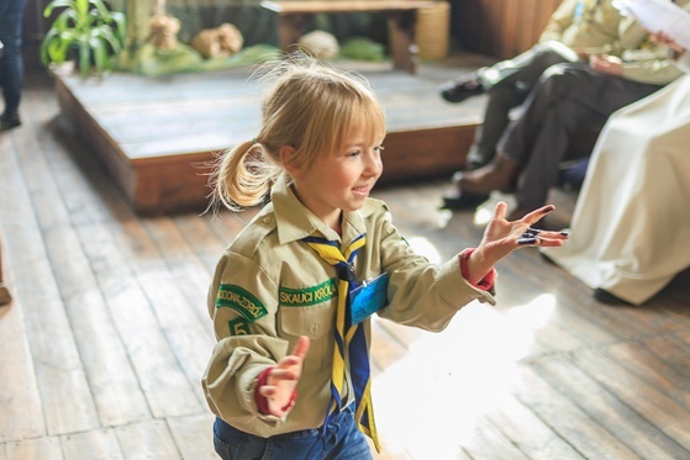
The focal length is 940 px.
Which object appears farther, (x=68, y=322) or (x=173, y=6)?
(x=173, y=6)

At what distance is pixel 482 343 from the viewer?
8.81ft

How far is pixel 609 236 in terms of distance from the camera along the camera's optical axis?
315cm

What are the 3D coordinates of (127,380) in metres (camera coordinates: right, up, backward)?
(-0.56, -0.39, -2.43)

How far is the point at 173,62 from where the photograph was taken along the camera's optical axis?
5297 mm

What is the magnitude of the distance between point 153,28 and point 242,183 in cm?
406

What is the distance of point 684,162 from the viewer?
119 inches

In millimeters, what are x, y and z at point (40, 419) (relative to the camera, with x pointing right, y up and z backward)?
(-717, -447, -2239)

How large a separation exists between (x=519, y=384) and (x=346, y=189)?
4.37ft

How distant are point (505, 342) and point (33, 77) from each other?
4284 millimetres

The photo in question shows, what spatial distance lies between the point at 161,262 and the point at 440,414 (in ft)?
4.23

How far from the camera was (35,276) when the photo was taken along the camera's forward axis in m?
3.06

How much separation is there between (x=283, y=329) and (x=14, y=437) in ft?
3.71

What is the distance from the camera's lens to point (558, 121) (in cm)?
338

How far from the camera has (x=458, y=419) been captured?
229cm

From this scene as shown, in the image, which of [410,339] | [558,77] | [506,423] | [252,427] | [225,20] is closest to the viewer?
[252,427]

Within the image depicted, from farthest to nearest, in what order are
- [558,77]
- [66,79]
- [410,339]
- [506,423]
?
1. [66,79]
2. [558,77]
3. [410,339]
4. [506,423]

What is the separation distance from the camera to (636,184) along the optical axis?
120 inches

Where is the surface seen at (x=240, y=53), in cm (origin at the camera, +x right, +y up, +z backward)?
(-63, 107, -568)

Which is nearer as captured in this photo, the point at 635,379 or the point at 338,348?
the point at 338,348

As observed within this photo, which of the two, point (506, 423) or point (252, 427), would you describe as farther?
point (506, 423)

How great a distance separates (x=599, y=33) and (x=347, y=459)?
2788mm

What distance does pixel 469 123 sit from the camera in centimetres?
424
